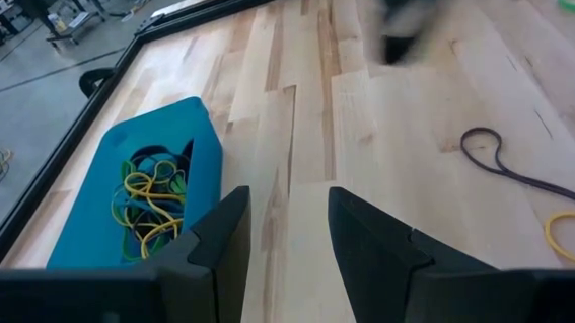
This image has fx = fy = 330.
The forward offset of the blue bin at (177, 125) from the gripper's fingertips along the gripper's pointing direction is 10.1 in.
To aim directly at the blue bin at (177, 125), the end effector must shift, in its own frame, down.
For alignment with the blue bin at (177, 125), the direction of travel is left.
